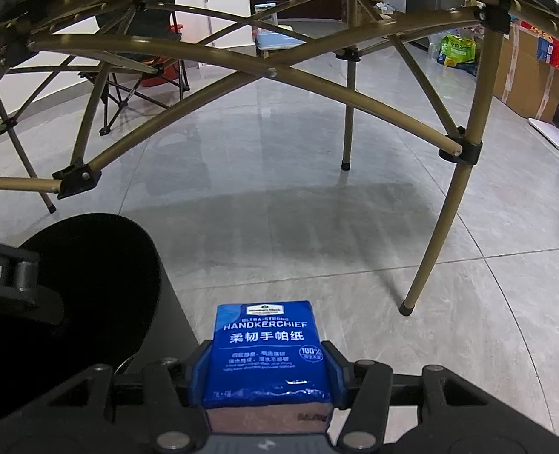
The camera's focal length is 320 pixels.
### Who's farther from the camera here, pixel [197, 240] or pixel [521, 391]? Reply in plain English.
That would be pixel [197, 240].

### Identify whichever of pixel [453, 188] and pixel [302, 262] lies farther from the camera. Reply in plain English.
Pixel [302, 262], it's more distant.

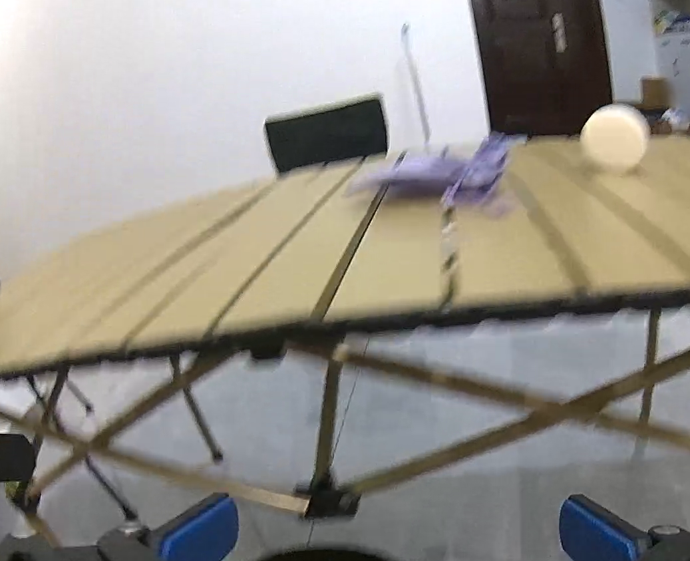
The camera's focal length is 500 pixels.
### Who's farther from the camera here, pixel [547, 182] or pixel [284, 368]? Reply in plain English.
That would be pixel [284, 368].

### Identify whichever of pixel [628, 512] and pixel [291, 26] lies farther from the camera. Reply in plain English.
Pixel [291, 26], it's more distant.

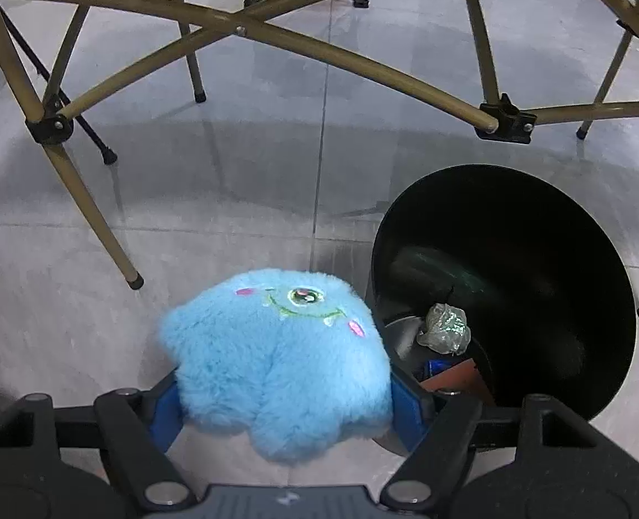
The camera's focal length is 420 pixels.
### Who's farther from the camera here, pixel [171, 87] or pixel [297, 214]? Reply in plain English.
That would be pixel [171, 87].

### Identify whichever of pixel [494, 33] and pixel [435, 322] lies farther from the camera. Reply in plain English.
Pixel [494, 33], it's more distant.

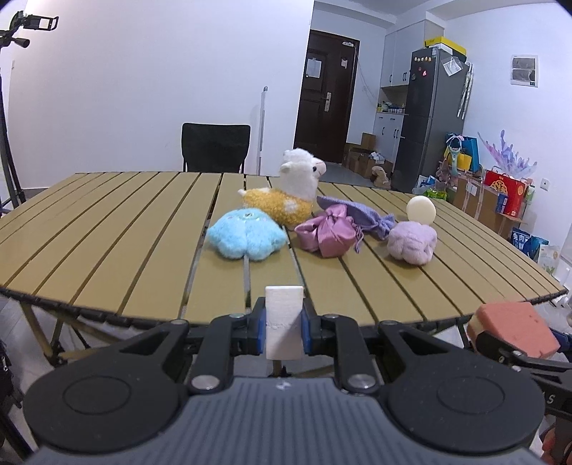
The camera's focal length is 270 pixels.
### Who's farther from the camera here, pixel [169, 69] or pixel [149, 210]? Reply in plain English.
That would be pixel [169, 69].

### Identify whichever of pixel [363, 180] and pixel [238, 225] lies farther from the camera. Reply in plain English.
Pixel [363, 180], it's more distant.

